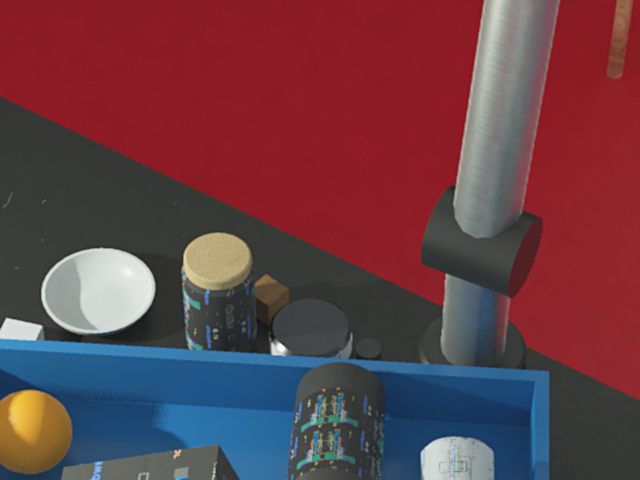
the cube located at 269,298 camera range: 212 cm
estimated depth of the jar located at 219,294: 202 cm
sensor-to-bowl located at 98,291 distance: 216 cm
